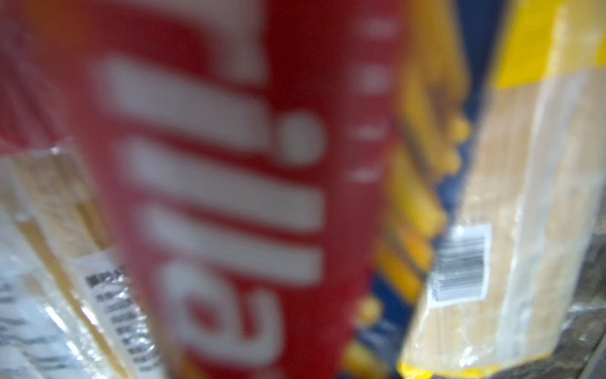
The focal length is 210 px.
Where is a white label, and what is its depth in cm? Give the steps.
Location: (457, 283)
Edges: (434, 264), (489, 267)
Apparent size = sqrt((489 - 434)**2 + (267 - 264)**2) = 55 px
Actual size ~ 2.2 cm
Distance from the camera = focal length * actual size / apparent size = 210 * 2.2 / 55 = 8.4 cm
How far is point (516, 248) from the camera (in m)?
0.08
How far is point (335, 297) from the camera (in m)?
0.08
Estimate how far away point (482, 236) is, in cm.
8.2
